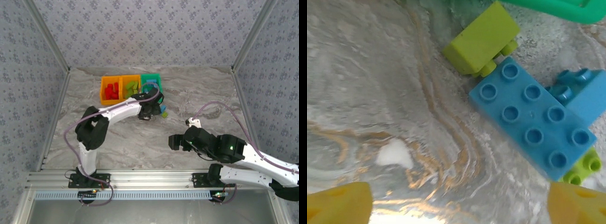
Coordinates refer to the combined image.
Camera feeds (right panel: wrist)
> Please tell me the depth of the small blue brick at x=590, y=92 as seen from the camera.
Looks like 5.0in.
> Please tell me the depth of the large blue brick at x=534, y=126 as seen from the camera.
Looks like 4.8in.
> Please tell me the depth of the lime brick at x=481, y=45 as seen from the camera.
Looks like 4.4in.
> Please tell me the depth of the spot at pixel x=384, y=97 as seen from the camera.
Looks like 5.3in.
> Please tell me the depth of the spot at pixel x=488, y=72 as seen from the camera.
Looks like 4.6in.
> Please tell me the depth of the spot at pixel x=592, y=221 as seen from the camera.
Looks like 2.5in.
